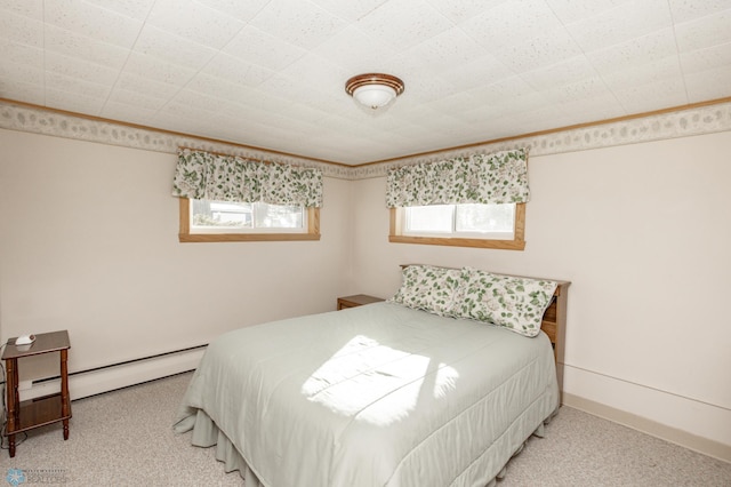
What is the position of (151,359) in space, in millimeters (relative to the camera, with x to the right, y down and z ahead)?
(-1888, 1022, 3088)

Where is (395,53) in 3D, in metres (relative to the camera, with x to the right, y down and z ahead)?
(0.14, -0.91, 1.67)

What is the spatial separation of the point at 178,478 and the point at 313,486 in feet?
3.45

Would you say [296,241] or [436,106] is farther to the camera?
[296,241]

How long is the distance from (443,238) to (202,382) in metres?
2.53

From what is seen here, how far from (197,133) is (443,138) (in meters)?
2.22

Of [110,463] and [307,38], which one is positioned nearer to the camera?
[307,38]

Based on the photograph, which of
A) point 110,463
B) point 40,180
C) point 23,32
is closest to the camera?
point 23,32

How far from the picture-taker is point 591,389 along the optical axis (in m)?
2.72

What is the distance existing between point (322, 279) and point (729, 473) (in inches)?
143

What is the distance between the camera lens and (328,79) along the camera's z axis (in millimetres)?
1973

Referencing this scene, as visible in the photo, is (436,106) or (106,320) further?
(106,320)

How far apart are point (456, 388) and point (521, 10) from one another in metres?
1.64

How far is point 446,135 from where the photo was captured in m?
3.08

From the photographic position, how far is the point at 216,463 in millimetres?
2047

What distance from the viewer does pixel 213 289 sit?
11.3ft

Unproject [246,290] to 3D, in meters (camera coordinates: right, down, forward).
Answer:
(-1.26, 0.50, 3.69)

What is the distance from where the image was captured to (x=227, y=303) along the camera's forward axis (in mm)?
3564

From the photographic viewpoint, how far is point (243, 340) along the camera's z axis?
2.22 m

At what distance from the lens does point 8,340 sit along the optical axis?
2404 millimetres

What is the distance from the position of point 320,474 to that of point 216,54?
75.9 inches

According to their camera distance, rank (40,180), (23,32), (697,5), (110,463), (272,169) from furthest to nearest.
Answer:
(272,169), (40,180), (110,463), (23,32), (697,5)

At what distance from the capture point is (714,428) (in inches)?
87.2
